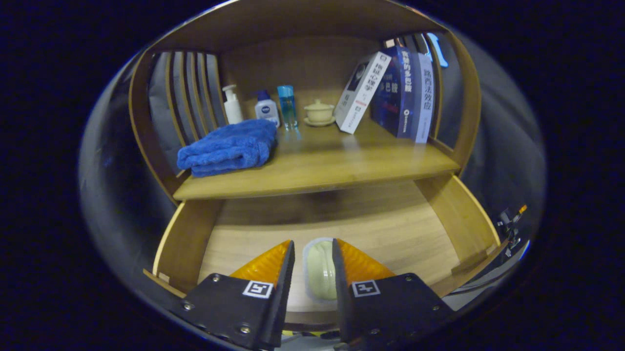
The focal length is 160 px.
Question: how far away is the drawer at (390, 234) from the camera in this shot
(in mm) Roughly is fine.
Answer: Roughly 253 mm from the viewpoint.

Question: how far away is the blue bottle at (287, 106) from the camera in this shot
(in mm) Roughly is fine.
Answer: Roughly 363 mm from the viewpoint.

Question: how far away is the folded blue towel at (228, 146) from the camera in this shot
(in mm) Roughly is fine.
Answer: Roughly 218 mm from the viewpoint.

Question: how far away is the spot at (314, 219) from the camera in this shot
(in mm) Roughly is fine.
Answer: Roughly 301 mm from the viewpoint.

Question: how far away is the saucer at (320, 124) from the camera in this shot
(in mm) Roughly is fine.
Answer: Roughly 376 mm from the viewpoint.

